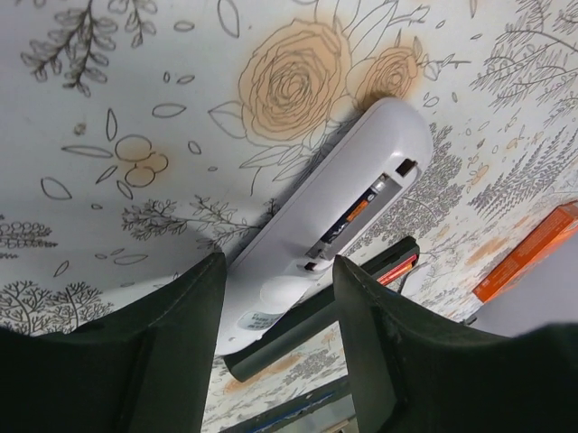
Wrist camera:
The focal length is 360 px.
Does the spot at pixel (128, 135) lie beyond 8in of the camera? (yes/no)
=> No.
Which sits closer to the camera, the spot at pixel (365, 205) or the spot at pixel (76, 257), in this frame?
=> The spot at pixel (76, 257).
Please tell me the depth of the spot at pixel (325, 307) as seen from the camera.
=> Roughly 8.8in.
